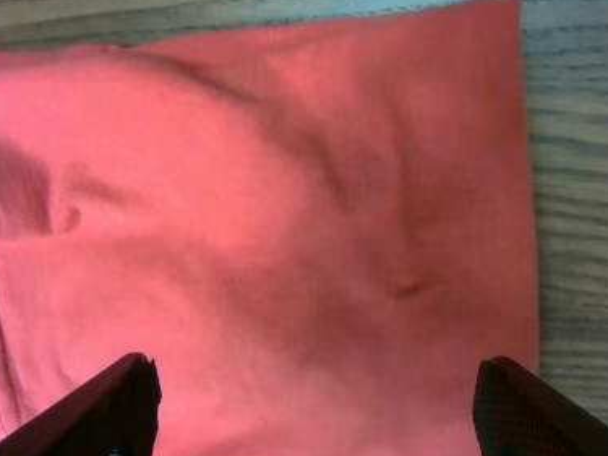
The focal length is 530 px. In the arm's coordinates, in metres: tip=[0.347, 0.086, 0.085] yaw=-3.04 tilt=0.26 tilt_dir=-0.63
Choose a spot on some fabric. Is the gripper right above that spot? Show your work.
Fabric: at (227, 202)
Where the gripper would land: (366, 230)
Gap right in the picture ≈ -0.047 m
Gap up in the picture ≈ 0.008 m
Picture right, in the arm's axes = (cos(yaw), sin(yaw)) = (cos(-3.04), sin(-3.04)) = (-0.995, -0.101)
Picture up, in the arm's axes = (-sin(yaw), cos(yaw)) = (0.101, -0.995)
Move = gap right * picture right + gap up * picture up = -0.047 * (-0.995, -0.101) + 0.008 * (0.101, -0.995) = (0.048, -0.003) m
Target = tip + move = (0.347, 0.086) + (0.048, -0.003) = (0.395, 0.083) m
Distance to move = sqrt(0.048^2 + (-0.003)^2) = 0.048 m
Lined up (within 0.02 m)? 0.048 >= 0.02, so no
